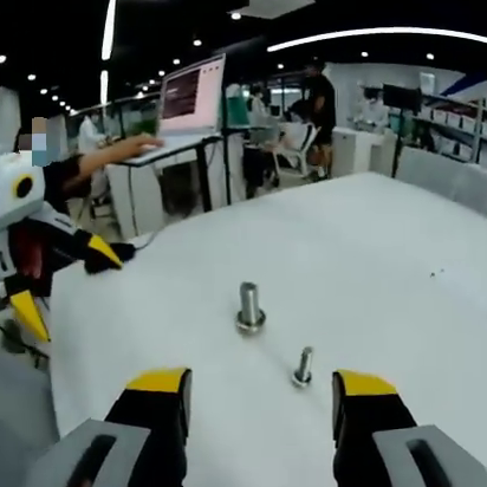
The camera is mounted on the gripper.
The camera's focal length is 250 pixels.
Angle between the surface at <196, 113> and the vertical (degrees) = 19
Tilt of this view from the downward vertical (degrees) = 60
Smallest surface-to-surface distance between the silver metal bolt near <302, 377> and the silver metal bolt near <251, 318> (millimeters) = 75
